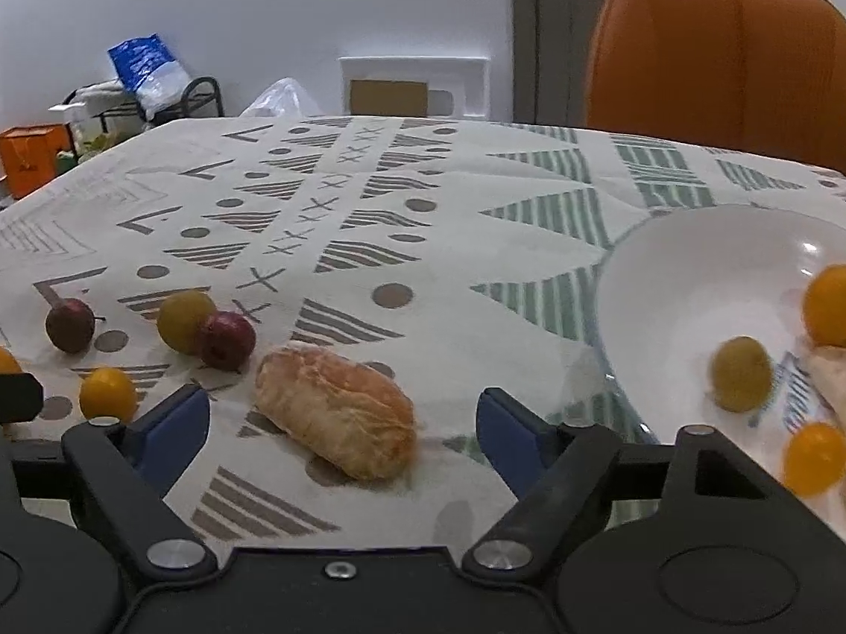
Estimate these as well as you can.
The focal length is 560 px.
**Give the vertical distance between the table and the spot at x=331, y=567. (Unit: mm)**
Its height is 93 millimeters.

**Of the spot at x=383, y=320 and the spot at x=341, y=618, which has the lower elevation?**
It's the spot at x=383, y=320.

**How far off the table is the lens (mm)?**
It's 152 millimeters up.

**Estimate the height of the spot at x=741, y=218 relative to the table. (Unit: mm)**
It's 34 millimeters up.

